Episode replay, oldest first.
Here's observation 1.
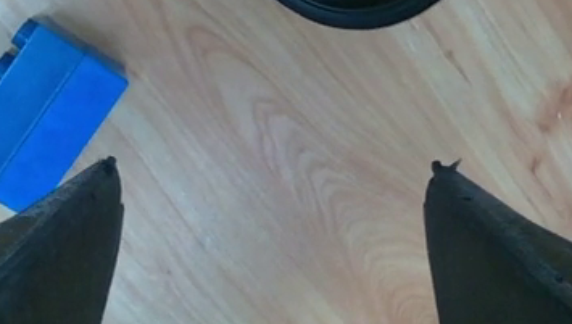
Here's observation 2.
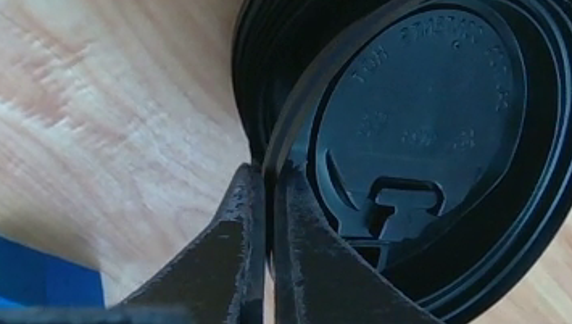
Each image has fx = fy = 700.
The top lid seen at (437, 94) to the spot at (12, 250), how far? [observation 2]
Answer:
around 13.1 cm
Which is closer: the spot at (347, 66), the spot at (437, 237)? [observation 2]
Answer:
the spot at (347, 66)
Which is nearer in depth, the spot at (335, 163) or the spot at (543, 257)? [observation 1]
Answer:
the spot at (543, 257)
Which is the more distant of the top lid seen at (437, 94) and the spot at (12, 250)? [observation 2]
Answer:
the spot at (12, 250)
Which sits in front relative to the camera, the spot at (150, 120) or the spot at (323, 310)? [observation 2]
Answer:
the spot at (323, 310)
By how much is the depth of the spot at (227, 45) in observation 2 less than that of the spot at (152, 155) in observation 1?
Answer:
9.1 cm
